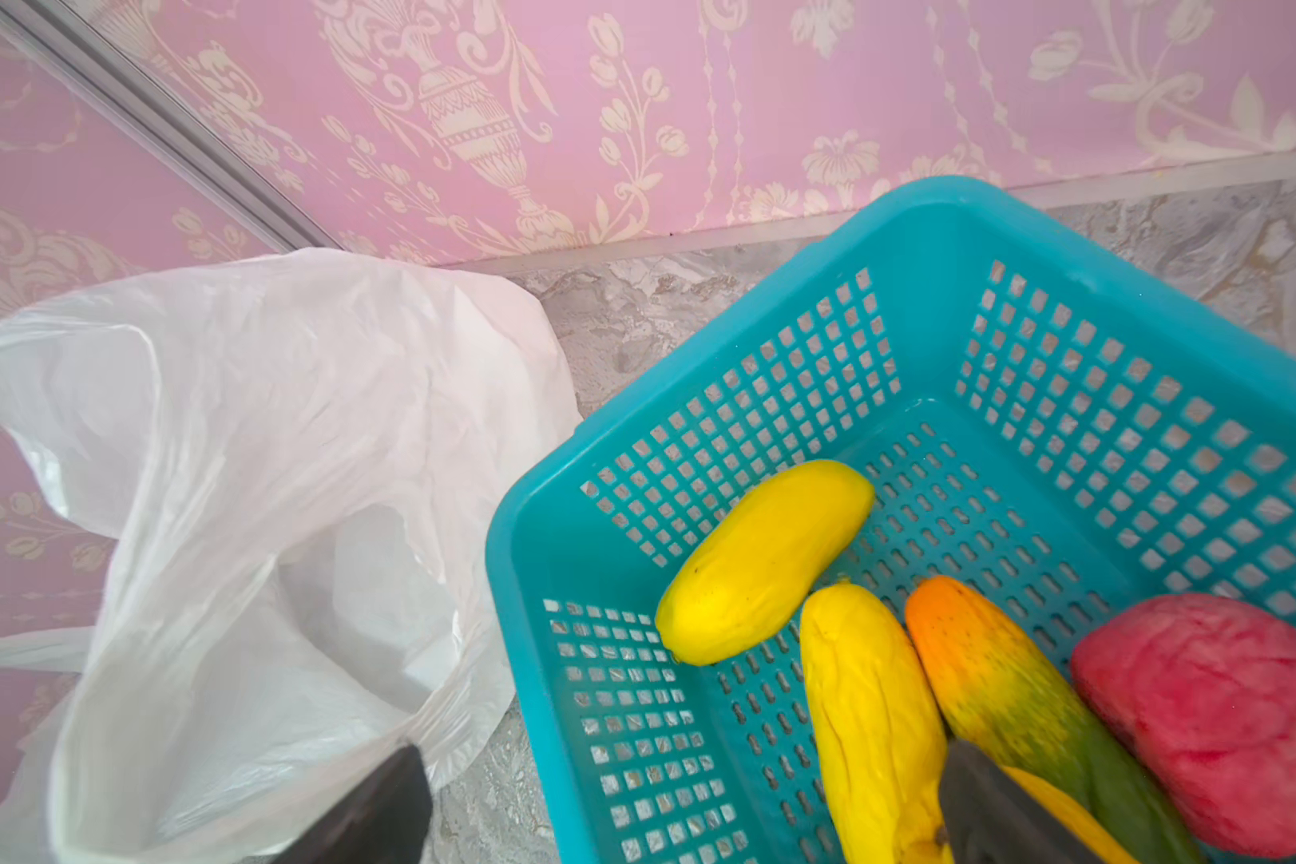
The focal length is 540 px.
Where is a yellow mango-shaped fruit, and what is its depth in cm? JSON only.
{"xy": [742, 584], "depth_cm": 25.9}
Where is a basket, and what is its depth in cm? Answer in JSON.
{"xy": [1099, 453], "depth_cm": 21.5}
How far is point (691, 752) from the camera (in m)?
0.254
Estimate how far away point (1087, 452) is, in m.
0.220
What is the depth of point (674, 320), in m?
0.411
